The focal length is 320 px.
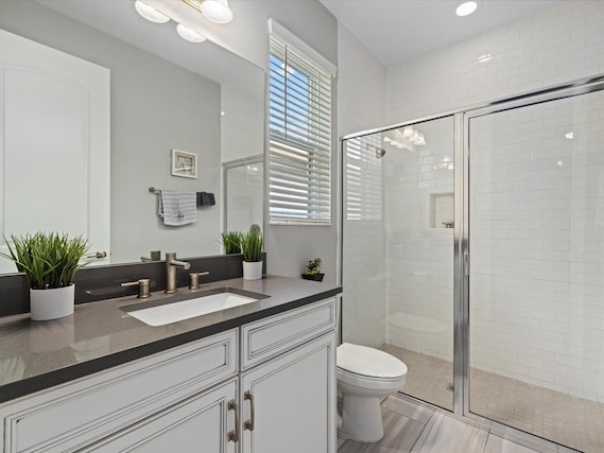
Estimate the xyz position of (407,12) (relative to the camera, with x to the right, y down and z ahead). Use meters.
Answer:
(0.76, -1.55, 2.25)

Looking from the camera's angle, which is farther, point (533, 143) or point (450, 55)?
point (450, 55)

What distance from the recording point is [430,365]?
223 cm

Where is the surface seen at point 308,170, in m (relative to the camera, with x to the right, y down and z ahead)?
(0.05, -0.39, 2.19)

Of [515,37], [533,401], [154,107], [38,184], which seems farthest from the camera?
[515,37]

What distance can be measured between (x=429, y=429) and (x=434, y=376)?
0.41 meters

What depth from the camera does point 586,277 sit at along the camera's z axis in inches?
72.9

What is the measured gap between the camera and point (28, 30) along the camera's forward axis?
1079 millimetres

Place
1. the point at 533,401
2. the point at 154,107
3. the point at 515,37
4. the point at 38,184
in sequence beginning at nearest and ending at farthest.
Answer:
the point at 38,184 → the point at 154,107 → the point at 533,401 → the point at 515,37

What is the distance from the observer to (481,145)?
2124mm

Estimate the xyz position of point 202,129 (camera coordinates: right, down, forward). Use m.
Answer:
(-0.48, -0.47, 1.55)

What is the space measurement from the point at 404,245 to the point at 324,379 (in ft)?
4.59

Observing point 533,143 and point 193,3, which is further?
point 533,143

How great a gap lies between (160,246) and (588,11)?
3.03 metres

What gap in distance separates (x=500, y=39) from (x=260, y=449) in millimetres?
3080

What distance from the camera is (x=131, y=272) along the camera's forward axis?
131cm

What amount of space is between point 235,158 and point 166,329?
1027mm

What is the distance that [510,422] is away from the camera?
183 cm

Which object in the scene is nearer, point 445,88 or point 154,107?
point 154,107

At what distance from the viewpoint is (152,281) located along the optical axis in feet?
4.49

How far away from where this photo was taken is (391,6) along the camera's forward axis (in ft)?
7.27

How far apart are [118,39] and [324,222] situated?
5.04 feet

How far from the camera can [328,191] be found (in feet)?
7.78
